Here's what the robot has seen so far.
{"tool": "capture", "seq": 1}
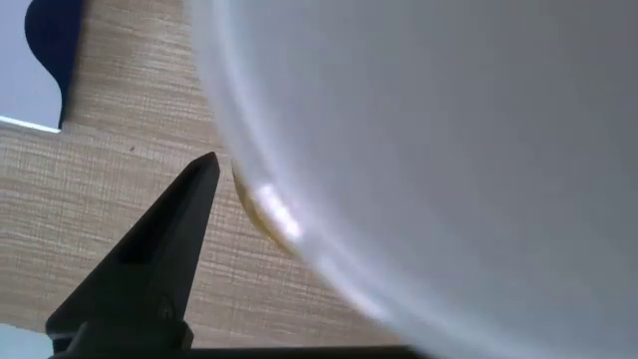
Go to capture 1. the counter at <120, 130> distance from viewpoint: 19.3 cm.
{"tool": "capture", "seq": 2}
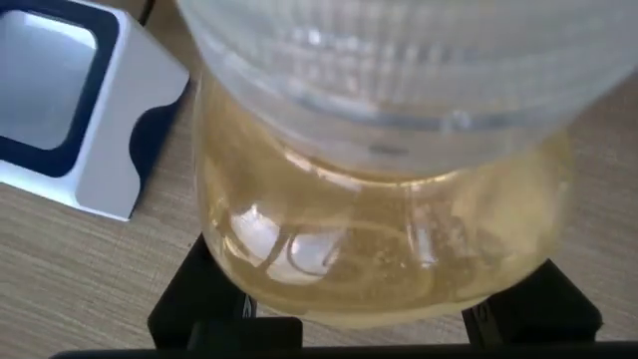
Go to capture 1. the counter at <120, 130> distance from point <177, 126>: 3.5 cm.
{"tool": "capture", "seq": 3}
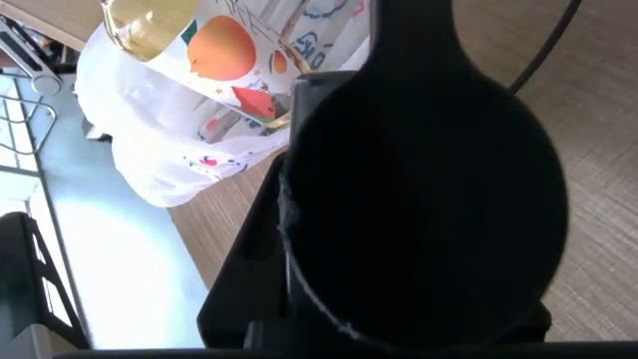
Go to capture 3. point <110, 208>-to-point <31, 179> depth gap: 50.5 cm.
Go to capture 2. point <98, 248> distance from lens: 20.5 cm.
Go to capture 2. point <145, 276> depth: 20.0 cm.
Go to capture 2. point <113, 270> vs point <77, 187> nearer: Point <77, 187>.
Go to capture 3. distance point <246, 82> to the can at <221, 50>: 2.8 cm.
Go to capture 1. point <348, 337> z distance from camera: 20.0 cm.
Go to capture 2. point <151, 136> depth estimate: 21.2 cm.
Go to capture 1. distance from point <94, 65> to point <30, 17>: 4.1 cm.
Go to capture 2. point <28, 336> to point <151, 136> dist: 14.1 cm.
